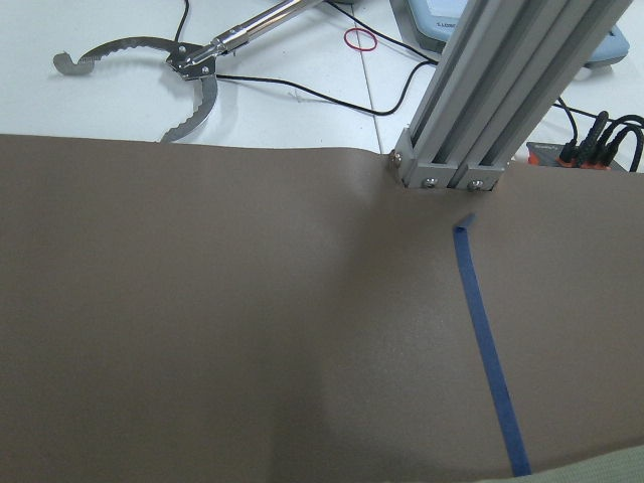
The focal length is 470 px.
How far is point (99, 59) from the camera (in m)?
0.476
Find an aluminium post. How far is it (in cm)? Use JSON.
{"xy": [483, 100], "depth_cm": 25.5}
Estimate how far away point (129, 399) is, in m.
0.212
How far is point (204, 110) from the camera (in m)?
0.443
